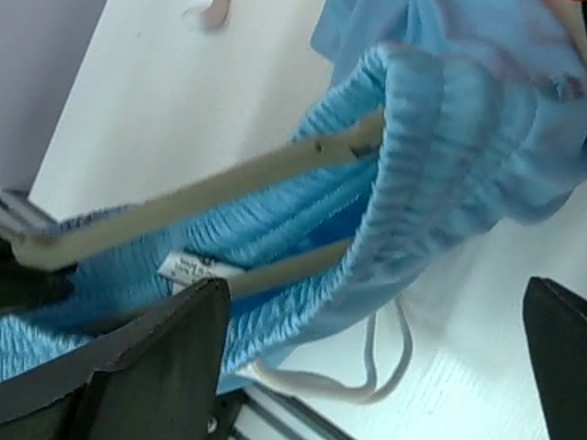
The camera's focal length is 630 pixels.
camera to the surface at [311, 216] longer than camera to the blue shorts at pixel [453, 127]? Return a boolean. True
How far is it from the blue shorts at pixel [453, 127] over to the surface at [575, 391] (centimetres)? roughly 8.1 cm
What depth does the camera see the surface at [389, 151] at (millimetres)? 164 mm, roughly.
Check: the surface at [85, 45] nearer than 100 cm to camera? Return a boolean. True
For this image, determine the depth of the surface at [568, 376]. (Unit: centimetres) The surface at [568, 376] sits about 11.2 cm away.
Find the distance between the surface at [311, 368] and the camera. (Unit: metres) It's 0.487 m away.
